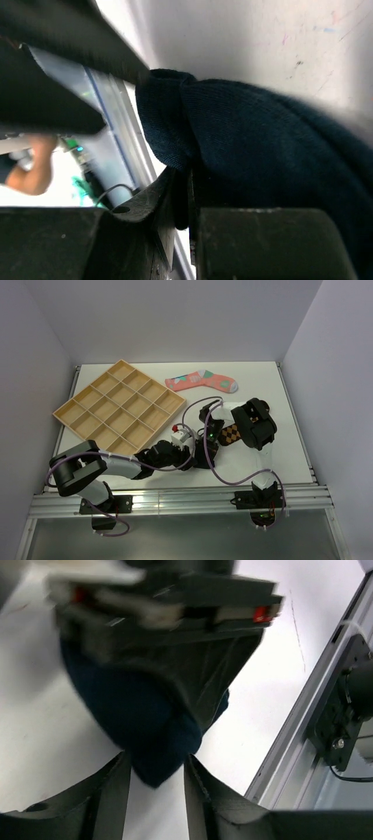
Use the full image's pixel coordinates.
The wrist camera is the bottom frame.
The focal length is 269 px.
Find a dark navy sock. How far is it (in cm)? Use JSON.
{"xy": [147, 711], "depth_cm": 18.0}
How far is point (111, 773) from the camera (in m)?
0.109
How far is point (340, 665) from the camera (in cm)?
33.4
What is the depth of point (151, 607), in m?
0.084
